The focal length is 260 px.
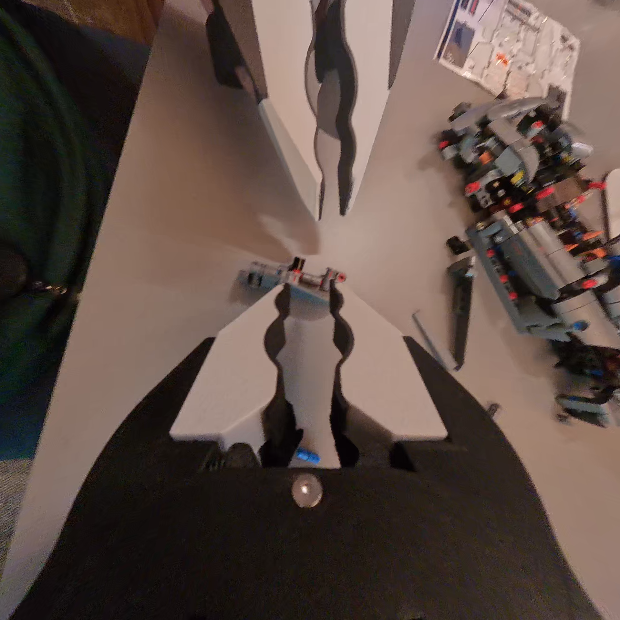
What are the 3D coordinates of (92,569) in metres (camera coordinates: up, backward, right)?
(-0.040, -0.040, -0.033)

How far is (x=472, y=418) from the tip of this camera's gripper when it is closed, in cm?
10.4

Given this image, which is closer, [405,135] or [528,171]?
[528,171]

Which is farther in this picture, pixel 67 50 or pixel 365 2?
pixel 67 50

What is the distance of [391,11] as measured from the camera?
4.72 inches

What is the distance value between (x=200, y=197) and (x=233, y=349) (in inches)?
5.69

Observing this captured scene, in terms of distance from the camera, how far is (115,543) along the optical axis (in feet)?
0.139

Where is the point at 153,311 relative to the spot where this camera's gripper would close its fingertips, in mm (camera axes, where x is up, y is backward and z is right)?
(-16, -14, -100)

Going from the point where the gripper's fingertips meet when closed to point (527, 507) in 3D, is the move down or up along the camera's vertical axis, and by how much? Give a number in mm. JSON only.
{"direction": "down", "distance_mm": 53}

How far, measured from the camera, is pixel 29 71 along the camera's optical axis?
166 mm

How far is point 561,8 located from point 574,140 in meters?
0.269

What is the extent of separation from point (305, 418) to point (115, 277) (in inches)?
6.02

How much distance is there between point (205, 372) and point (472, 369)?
20.9cm

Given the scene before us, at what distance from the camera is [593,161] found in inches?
11.03

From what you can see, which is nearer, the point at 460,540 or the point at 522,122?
the point at 460,540

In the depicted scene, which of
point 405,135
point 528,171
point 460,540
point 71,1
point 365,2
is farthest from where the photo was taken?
point 71,1

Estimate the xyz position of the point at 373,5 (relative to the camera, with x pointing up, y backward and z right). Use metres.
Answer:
(0.137, -0.117, 0.028)

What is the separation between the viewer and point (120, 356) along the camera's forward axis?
0.521 ft

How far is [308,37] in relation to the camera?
0.113 metres

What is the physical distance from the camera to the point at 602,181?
0.278 metres

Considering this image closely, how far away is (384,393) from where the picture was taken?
0.073m

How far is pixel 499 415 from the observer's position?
0.199 meters

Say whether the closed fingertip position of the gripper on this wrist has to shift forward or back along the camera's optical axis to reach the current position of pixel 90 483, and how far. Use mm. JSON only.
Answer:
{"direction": "back", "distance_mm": 99}

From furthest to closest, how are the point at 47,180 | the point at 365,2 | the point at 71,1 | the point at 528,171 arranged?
the point at 71,1 > the point at 528,171 > the point at 47,180 > the point at 365,2

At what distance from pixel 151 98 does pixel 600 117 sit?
46.1cm

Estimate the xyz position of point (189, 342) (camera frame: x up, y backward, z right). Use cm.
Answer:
(-2.1, -16.8, -7.8)

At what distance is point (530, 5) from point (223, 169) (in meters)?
0.415
